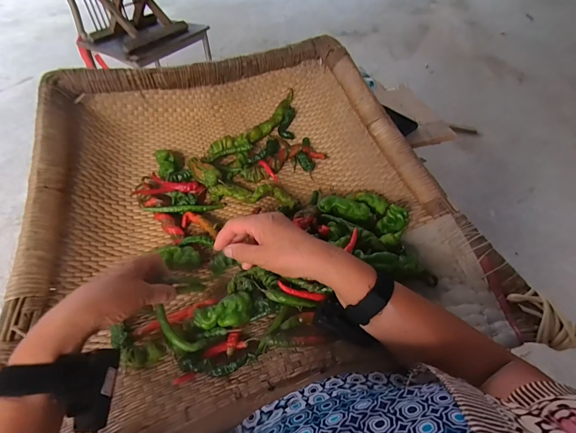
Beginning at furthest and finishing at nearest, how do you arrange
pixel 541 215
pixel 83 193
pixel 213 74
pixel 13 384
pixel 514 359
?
pixel 541 215
pixel 213 74
pixel 83 193
pixel 514 359
pixel 13 384

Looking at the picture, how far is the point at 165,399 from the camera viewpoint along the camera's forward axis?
33.9 cm

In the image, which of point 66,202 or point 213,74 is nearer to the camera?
point 66,202

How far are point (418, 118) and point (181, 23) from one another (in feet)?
3.318

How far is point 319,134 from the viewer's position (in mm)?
645

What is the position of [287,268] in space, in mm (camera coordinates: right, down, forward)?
(0, 57, 336)

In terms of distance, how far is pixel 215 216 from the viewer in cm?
54.5

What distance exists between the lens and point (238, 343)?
38.0 cm

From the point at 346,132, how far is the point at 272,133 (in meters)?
0.156

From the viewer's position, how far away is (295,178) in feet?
1.971

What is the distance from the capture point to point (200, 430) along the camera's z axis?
12.39 inches

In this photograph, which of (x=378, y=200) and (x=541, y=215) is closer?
(x=378, y=200)

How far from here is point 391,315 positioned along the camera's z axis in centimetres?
32.4

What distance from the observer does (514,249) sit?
1.064m

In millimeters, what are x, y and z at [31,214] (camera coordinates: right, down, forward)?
(-349, -2, 422)

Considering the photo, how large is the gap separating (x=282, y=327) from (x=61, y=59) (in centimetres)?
238.0

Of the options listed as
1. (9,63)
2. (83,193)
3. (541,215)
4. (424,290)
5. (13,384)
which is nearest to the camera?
(13,384)

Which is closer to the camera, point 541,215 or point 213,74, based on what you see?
point 213,74

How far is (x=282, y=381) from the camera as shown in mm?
351

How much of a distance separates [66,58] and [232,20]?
1135mm

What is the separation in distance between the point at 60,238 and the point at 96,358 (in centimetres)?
21.5

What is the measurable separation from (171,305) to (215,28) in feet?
7.760

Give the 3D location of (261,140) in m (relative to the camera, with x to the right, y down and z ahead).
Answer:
(-0.055, -0.158, 0.648)
